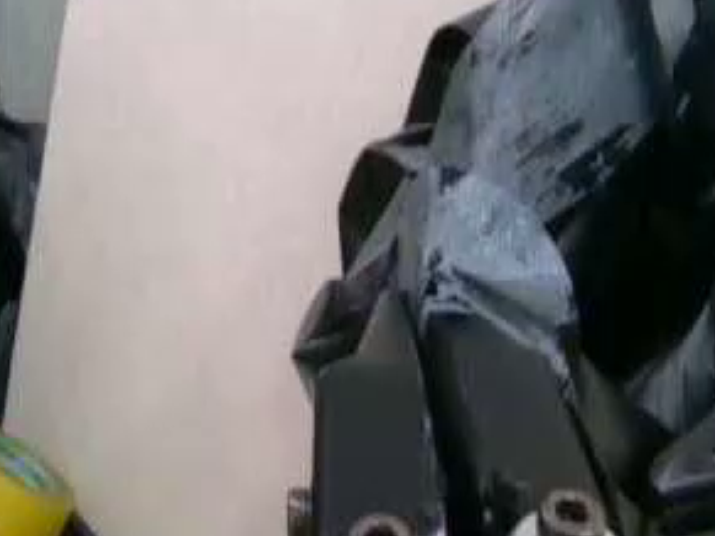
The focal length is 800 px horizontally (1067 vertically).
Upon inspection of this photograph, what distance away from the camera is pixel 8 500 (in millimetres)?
673

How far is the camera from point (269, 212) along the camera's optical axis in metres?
0.63

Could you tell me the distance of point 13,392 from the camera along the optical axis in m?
0.81

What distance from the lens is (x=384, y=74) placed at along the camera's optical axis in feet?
1.87

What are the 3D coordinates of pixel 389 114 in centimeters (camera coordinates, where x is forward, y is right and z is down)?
(56.7, 2.1, -8.0)

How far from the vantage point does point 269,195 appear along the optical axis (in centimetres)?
62.7

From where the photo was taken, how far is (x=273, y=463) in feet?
2.05

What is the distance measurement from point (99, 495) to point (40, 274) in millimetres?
180

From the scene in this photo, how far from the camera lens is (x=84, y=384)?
2.466 ft

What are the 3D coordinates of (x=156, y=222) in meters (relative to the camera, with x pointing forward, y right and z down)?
(0.697, -0.179, -0.029)

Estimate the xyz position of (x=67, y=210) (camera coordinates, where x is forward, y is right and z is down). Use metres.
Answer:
(0.765, -0.282, -0.041)

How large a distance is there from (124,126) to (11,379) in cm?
25.6

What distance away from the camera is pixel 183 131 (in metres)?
0.68

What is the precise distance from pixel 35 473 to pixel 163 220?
0.727 feet

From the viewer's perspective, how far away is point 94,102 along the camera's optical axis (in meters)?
0.74
